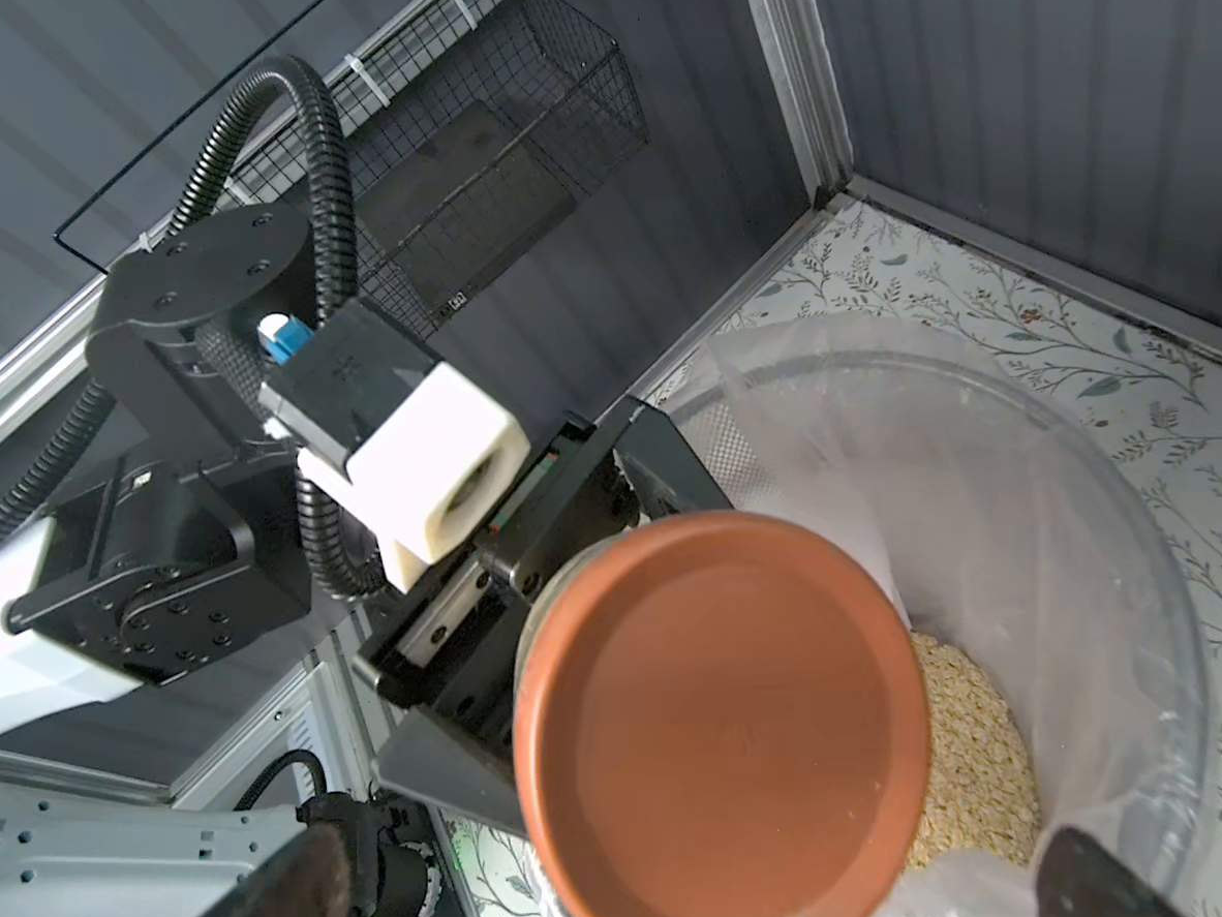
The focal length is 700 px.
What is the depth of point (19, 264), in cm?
47.5
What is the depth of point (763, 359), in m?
0.33
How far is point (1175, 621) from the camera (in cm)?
22.3
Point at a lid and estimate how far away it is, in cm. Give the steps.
Location: (724, 697)
Endpoints: (515, 750), (928, 750)
Span in pixels = 928 - 515 = 413 px
True span ~ 7.7 cm
Depth = focal length * true span / span in pixels = 700 * 7.7 / 413 = 13.1 cm
